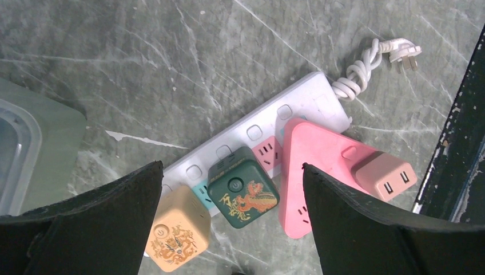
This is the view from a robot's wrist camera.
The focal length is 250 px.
- If a robot mixed up left and right and fetched what it thought was the left one of the beige plug at (384, 176) and the white power strip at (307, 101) in this image, which would it bring, the beige plug at (384, 176) or the white power strip?
- the beige plug
- To slide the beige plug at (384, 176) away from the white power strip, which way should I push it, right or left, from the camera's view?
- right
